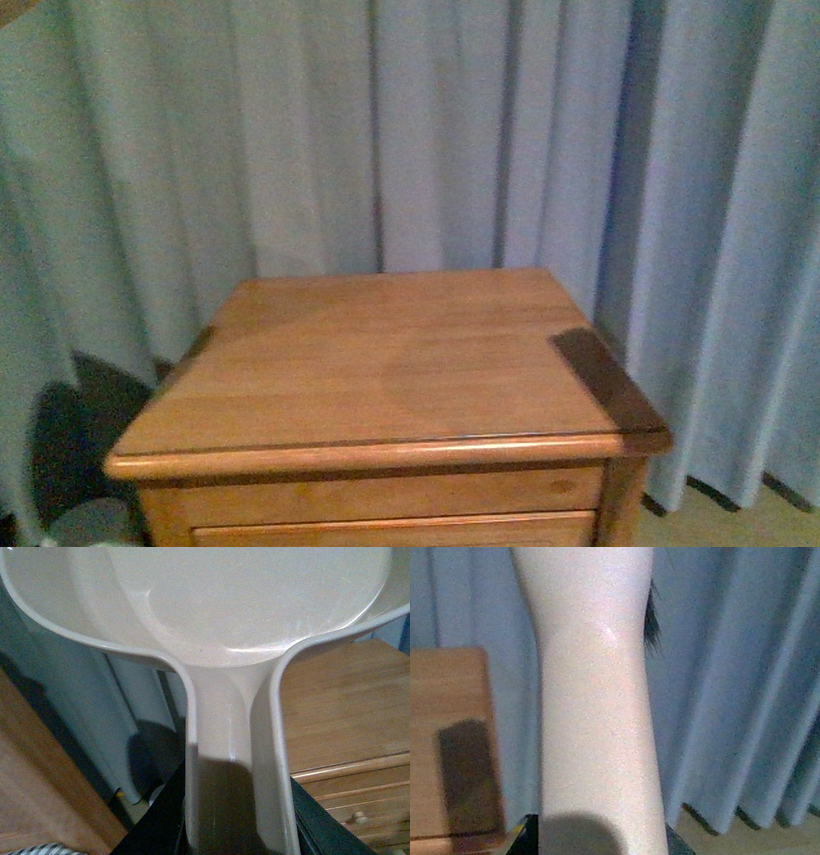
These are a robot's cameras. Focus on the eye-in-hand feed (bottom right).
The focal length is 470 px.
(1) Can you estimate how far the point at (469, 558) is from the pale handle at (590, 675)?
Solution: 694 mm
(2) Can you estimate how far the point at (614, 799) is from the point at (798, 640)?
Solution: 949 mm
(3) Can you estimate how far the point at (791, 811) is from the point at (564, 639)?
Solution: 1319 mm
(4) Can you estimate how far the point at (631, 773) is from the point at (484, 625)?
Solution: 749 mm
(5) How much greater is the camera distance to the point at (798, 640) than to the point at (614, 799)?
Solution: 875 mm
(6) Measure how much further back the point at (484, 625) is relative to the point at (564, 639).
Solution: 689 mm
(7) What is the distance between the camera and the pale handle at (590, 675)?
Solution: 90 mm
